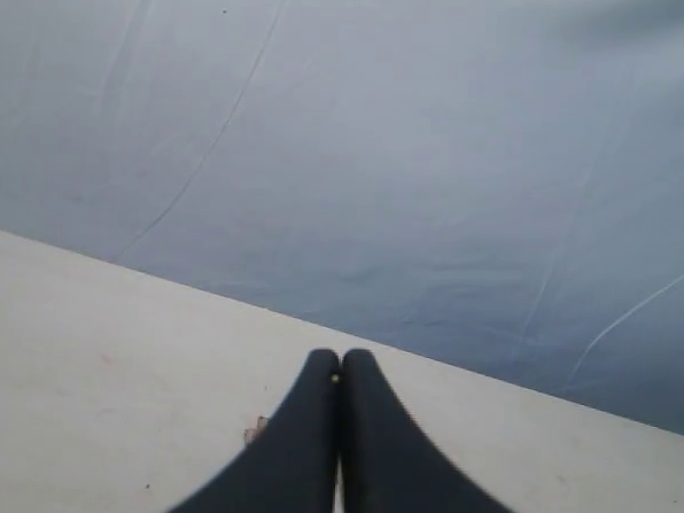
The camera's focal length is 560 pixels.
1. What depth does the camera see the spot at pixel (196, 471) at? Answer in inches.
I'd estimate 19.4 in.
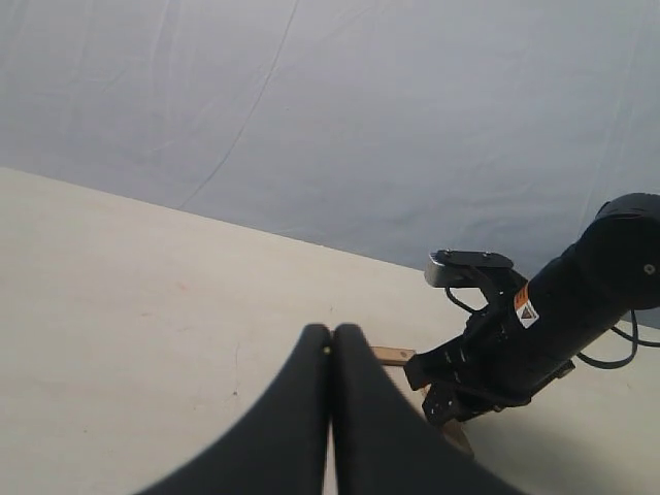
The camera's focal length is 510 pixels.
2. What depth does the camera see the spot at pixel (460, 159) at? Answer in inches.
I'd estimate 35.0 in.
